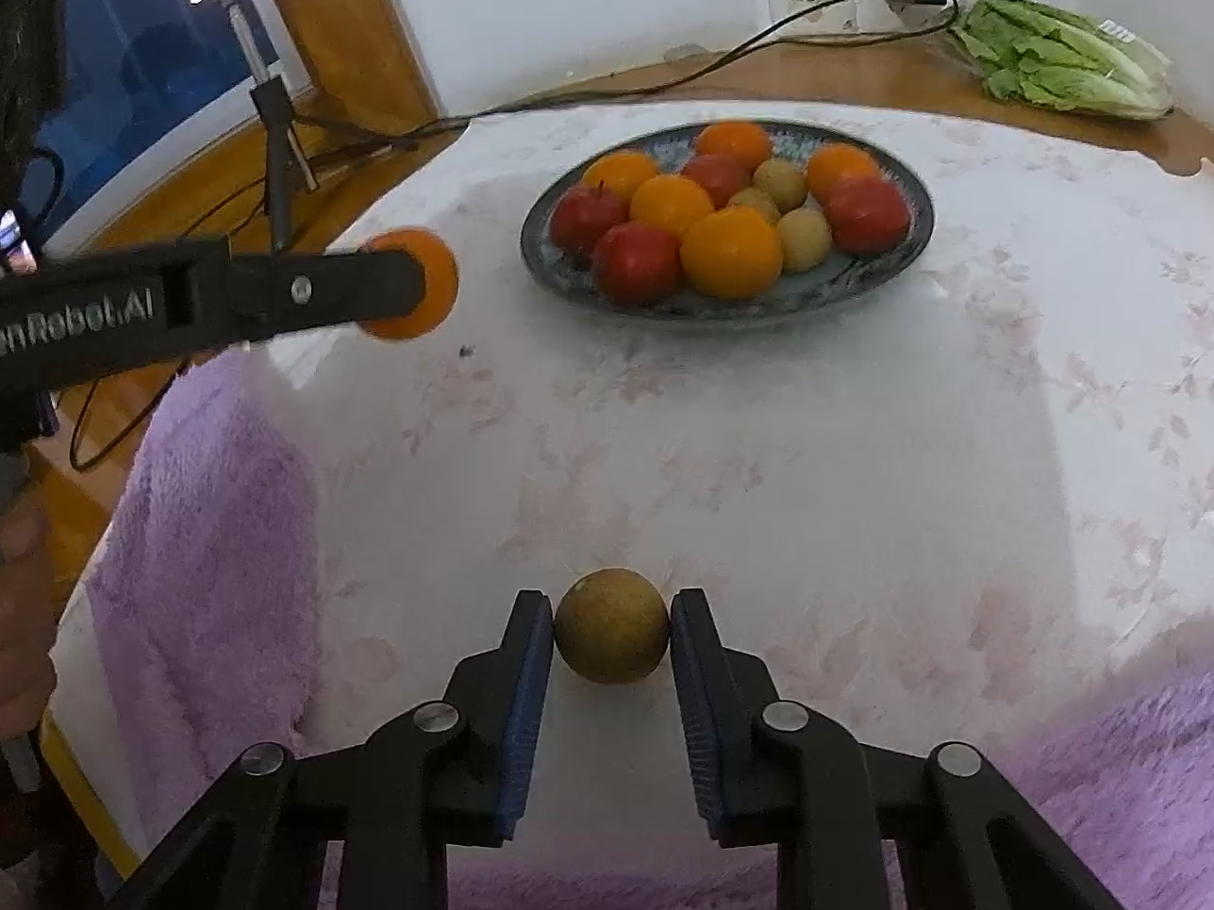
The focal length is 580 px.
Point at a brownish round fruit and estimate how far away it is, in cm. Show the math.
Pixel: (610, 618)
Edge pixels: (611, 569), (611, 683)
Apparent size = 683 - 569 = 114 px
Actual size ≈ 2.5 cm
Distance = focal length · actual size / apparent size = 580 · 2.5 / 114 = 12.7 cm
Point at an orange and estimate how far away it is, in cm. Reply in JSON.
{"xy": [731, 252], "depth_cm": 18.2}
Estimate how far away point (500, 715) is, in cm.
8.0
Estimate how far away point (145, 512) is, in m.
0.197
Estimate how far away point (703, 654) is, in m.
0.096
